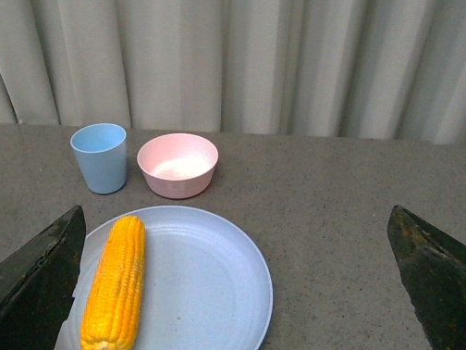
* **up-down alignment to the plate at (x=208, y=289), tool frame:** down 11 in
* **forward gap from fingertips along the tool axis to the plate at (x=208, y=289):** 7 in
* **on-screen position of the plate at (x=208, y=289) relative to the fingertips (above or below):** below
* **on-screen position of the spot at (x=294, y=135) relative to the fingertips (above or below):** above
